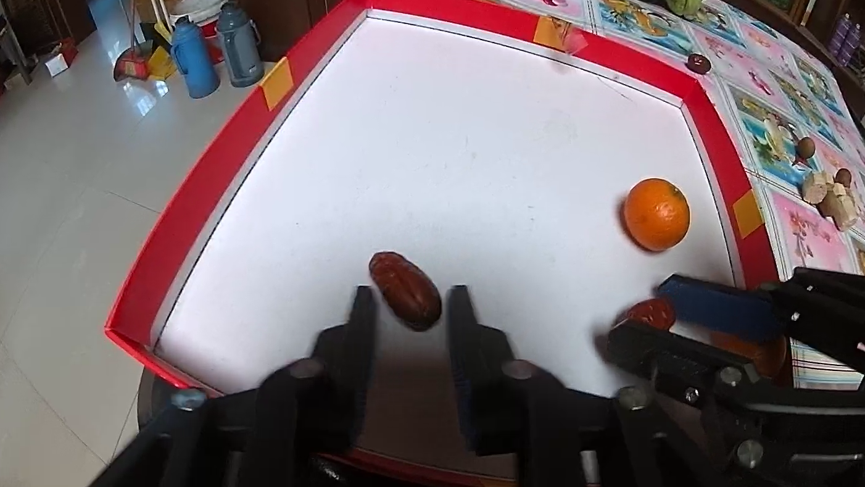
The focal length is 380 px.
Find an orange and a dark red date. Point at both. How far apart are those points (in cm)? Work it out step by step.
Orange: at (654, 210), depth: about 13.3 cm
Dark red date: at (404, 285), depth: about 12.0 cm
Gap across the image: about 10.5 cm
Depth gap = 13.3 - 12.0 = 1.3 cm
Straight-line distance = sqrt(gap across the image^2 + depth gap^2) = sqrt(10.5^2 + 1.3^2) = 10.6 cm
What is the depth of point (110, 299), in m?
0.868
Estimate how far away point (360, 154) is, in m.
0.171
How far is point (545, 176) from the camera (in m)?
0.170
